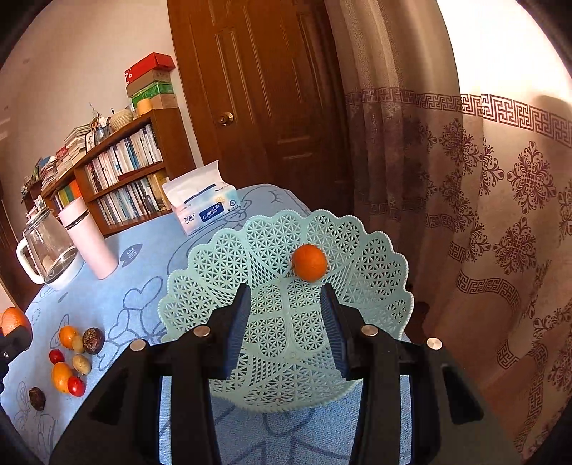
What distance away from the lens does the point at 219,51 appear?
0.788 m

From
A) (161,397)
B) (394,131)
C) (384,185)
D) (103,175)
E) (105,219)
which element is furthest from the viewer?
(105,219)

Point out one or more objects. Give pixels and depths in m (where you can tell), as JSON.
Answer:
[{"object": "patterned curtain", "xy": [483, 200]}, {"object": "mint lattice basket", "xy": [228, 258], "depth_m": 0.238}, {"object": "smaller orange", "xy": [309, 262], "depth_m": 0.218}]

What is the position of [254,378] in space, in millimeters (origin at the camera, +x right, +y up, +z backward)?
(-23, -111, -142)

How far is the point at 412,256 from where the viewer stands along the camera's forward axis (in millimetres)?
787

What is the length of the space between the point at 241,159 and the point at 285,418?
3.738 feet

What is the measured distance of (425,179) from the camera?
615mm

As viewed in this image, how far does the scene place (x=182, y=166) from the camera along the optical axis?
1005mm

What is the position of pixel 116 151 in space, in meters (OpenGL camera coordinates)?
(-0.960, 0.477, -0.922)

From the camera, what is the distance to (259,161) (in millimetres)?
1103

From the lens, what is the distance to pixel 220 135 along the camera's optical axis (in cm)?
103.8

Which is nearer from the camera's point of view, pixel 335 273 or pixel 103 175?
pixel 335 273

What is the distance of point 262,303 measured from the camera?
0.725 feet

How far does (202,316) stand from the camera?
0.184 m

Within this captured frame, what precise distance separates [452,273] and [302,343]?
1.924 feet

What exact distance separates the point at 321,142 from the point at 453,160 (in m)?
0.666

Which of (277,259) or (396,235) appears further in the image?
(396,235)

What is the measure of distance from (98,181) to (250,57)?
46.57 inches
